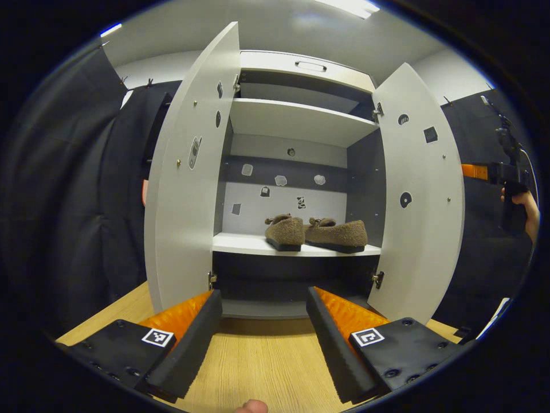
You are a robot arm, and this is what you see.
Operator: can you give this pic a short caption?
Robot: gripper facing an open cabinet with shoes
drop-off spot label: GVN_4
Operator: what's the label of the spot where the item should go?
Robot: it should go to GVN_4.
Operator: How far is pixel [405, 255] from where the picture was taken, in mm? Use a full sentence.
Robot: Seen from the camera, pixel [405, 255] lies at a depth of 339 millimeters.
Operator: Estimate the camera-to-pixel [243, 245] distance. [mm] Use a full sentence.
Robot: Pixel [243, 245] has a depth from the camera of 418 millimeters.
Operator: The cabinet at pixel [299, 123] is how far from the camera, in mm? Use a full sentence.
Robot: In this image, the depth of the cabinet at pixel [299, 123] is roughly 563 millimeters.
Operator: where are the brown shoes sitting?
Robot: they're on a white shelf inside the open cabinet.
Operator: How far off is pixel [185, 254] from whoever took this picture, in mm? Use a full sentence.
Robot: The camera is separated from pixel [185, 254] by 231 millimeters.
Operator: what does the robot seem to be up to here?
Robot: putting away or fetching shoes
